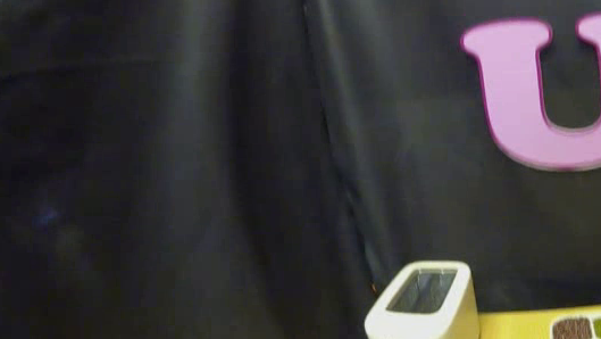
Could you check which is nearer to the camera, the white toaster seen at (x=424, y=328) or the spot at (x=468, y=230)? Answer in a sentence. Between the spot at (x=468, y=230) and the white toaster seen at (x=424, y=328), the nearer to the camera turns out to be the white toaster seen at (x=424, y=328).
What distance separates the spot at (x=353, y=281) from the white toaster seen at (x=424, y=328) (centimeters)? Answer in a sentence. A straight line from the spot at (x=353, y=281) to the white toaster seen at (x=424, y=328) would be 31.7 centimeters long.
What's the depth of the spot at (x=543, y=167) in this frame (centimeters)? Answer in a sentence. The estimated depth of the spot at (x=543, y=167) from the camera is 50.2 centimeters.
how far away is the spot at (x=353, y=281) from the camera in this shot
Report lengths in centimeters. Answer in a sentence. Along the camera's viewing axis, the spot at (x=353, y=281) is 71.6 centimeters out.
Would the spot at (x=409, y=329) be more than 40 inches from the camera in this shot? no
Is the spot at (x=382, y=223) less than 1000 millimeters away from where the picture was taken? yes
